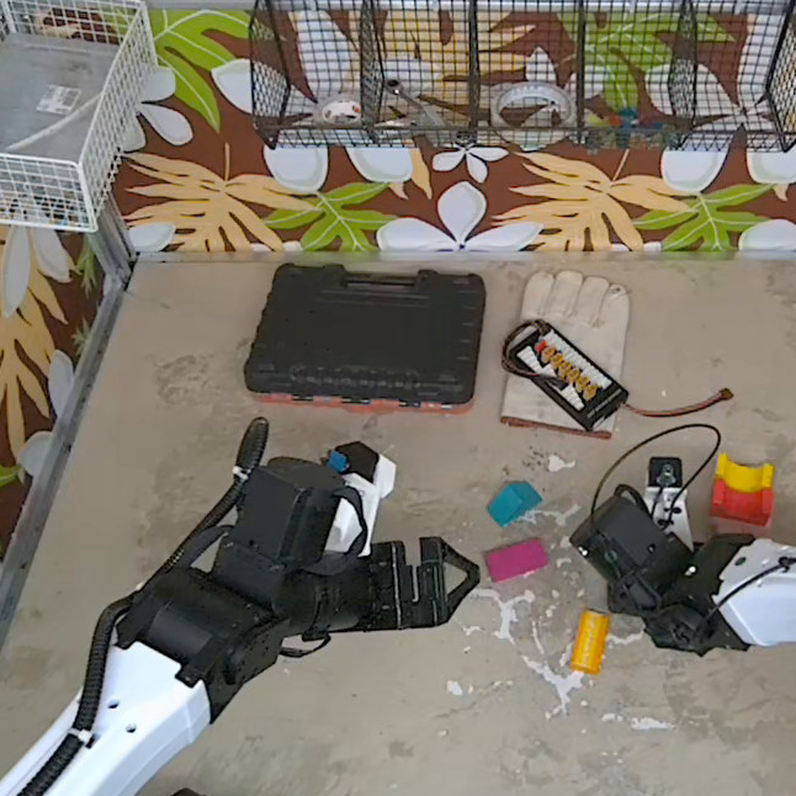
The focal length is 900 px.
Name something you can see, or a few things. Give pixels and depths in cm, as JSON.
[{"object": "orange cylinder wood block", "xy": [587, 647], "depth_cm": 88.1}, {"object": "teal wood block", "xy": [507, 505], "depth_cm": 97.7}, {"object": "white work glove", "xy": [590, 313], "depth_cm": 115.1}, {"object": "black plastic tool case", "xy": [322, 334], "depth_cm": 109.4}, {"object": "magenta wood block", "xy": [525, 557], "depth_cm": 96.2}, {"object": "red black cable with plug", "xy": [726, 393], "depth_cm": 108.4}]
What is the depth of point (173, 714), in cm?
50.7
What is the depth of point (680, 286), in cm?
120.7
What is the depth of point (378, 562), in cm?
69.2
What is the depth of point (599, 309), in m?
1.152
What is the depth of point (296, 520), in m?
0.601
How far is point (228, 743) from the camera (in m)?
0.840
